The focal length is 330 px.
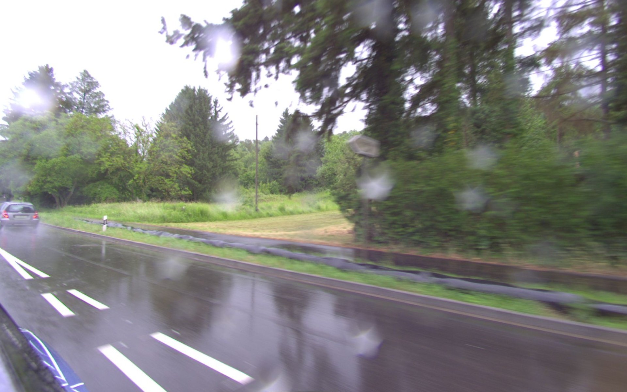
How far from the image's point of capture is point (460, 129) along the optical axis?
1079 cm

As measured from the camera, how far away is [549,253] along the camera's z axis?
24.6ft

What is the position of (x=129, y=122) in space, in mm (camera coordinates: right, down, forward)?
(-23269, -9138, 42278)

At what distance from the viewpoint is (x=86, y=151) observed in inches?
1636

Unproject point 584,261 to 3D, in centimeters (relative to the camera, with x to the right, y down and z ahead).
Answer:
(605, 141, 716)

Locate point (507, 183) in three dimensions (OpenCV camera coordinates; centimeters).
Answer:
(500, -28, 819)

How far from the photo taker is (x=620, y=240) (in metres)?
6.82

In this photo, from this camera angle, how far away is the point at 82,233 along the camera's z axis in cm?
1684

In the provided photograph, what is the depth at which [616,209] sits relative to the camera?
269 inches

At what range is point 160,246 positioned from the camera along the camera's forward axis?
11.2m

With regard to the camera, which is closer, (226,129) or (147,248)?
(147,248)

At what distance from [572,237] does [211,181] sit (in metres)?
53.7

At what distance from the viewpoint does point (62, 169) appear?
1835 inches

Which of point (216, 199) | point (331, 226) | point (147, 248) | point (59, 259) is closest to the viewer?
point (59, 259)

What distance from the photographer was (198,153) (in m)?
54.2

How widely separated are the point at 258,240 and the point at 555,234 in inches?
358

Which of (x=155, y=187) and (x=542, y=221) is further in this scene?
(x=155, y=187)

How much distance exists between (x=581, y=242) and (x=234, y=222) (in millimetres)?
23657

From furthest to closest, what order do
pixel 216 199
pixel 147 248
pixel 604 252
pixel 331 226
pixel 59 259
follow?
1. pixel 216 199
2. pixel 331 226
3. pixel 147 248
4. pixel 59 259
5. pixel 604 252

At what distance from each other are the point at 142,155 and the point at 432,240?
45.1 m

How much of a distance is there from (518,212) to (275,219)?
26.3 metres

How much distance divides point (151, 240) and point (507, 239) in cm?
1159

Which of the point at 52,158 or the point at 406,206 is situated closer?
the point at 406,206
